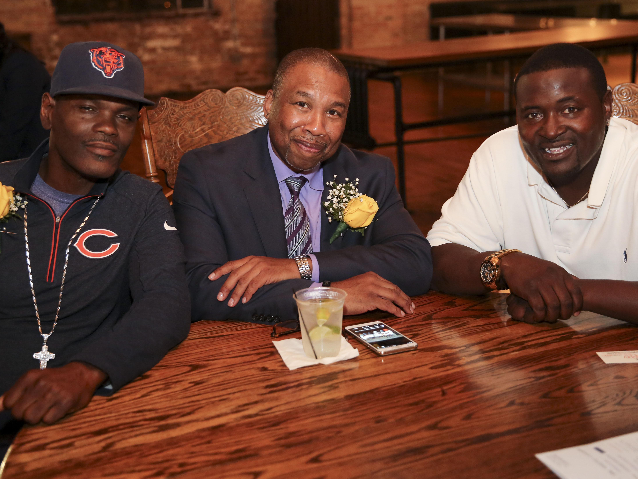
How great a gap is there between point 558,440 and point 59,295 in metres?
1.24

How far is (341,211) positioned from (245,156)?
37 centimetres

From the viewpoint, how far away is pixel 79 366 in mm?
1319

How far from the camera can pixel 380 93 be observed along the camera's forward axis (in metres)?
10.4

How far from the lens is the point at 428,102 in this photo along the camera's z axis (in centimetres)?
911

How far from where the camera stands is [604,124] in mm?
1855

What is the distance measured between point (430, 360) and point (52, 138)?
3.80ft

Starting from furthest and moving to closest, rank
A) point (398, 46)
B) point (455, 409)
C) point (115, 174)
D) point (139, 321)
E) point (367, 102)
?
1. point (398, 46)
2. point (367, 102)
3. point (115, 174)
4. point (139, 321)
5. point (455, 409)

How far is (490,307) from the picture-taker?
1.72 m

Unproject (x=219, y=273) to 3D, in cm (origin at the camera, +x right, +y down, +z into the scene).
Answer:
(-27, 9, 174)

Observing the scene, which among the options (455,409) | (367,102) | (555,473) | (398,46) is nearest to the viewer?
(555,473)

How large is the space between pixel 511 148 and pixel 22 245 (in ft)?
4.78

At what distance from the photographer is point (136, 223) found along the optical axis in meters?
1.76

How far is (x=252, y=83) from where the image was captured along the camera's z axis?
11.1 meters

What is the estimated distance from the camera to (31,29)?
963 cm

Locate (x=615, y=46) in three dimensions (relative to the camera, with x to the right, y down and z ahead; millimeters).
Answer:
(2449, -1597, 5365)

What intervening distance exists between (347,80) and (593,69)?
0.73 metres

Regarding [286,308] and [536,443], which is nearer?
[536,443]

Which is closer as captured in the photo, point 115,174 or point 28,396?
point 28,396

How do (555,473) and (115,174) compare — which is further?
(115,174)

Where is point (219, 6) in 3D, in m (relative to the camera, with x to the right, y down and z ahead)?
(-1.60, -3.76, 10.49)

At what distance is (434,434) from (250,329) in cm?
62

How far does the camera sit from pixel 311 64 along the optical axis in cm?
204
